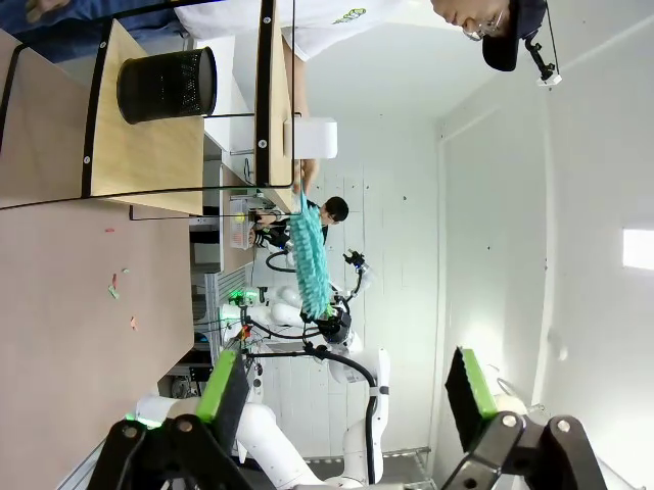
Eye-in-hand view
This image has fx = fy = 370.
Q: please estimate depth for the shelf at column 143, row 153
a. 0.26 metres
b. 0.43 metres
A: b. 0.43 metres
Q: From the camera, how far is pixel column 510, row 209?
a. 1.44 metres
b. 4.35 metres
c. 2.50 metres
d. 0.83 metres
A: c. 2.50 metres
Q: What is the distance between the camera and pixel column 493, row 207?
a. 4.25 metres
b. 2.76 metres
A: b. 2.76 metres
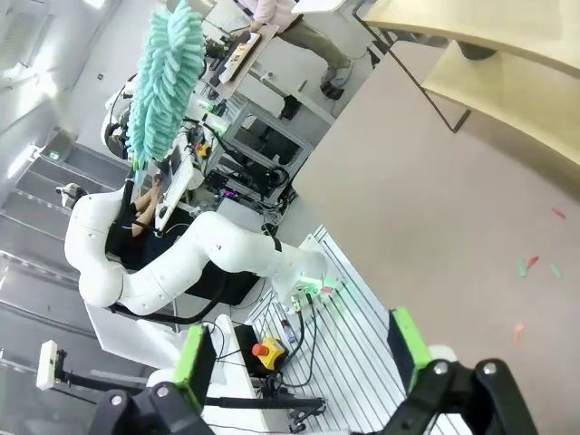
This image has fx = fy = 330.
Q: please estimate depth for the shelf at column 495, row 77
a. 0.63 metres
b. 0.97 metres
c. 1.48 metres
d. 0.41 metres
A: d. 0.41 metres
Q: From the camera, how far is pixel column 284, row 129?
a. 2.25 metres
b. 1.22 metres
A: a. 2.25 metres
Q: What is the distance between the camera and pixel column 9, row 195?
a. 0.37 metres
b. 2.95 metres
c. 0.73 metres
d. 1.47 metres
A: b. 2.95 metres
